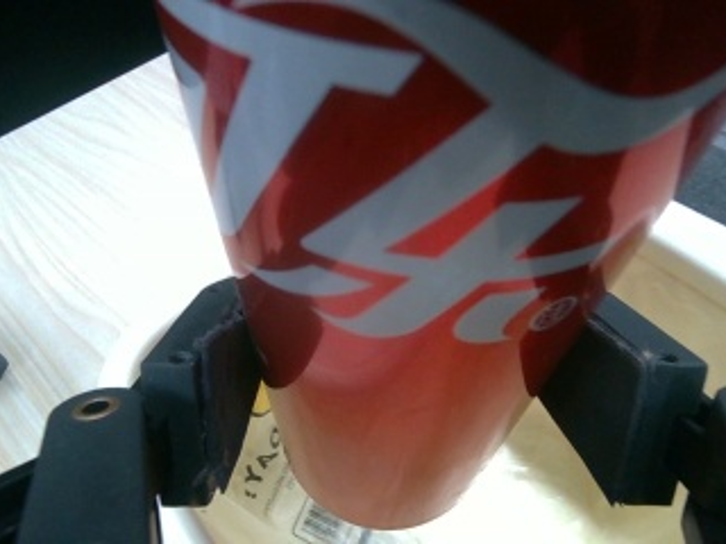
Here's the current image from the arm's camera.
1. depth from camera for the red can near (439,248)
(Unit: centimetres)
4.7 centimetres
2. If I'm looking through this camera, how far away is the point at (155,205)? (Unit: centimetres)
35.1 centimetres
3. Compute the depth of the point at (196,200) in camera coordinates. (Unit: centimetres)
35.3 centimetres
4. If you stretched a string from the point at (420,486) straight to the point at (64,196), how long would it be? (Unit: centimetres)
36.5 centimetres
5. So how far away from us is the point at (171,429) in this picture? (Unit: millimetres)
68 millimetres
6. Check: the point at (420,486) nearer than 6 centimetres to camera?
no
